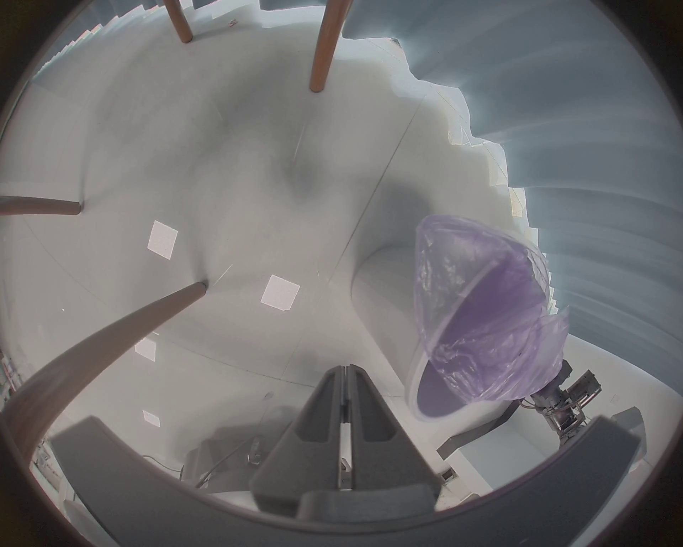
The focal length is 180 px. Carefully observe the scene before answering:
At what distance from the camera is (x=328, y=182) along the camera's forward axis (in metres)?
0.301

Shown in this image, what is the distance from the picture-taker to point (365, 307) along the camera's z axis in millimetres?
291

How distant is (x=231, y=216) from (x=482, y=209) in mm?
605

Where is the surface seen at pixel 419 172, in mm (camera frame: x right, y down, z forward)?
(166, -217, 346)

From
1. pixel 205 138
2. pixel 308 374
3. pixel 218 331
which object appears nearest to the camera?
pixel 205 138

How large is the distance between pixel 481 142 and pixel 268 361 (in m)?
0.788

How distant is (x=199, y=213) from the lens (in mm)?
249

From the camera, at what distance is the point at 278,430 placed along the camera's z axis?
0.399 metres

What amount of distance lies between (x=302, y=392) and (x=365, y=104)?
0.637 m

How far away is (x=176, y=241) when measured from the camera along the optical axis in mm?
245

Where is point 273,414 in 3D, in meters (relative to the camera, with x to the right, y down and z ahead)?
(-0.172, 0.353, 0.380)

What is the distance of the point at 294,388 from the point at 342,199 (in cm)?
41.8

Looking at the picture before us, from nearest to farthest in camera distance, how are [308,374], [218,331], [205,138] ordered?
[205,138], [218,331], [308,374]

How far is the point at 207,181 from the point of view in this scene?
0.789 feet

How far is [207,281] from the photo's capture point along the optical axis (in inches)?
10.89

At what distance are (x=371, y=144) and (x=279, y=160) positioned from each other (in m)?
0.173

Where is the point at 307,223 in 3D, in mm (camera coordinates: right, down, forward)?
(-59, -88, 308)

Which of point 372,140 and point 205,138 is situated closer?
point 205,138

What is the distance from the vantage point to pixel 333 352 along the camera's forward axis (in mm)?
387

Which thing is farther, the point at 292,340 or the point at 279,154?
the point at 292,340

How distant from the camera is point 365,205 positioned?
0.331 metres

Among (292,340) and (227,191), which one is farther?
(292,340)

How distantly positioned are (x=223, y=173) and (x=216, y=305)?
22.6 centimetres
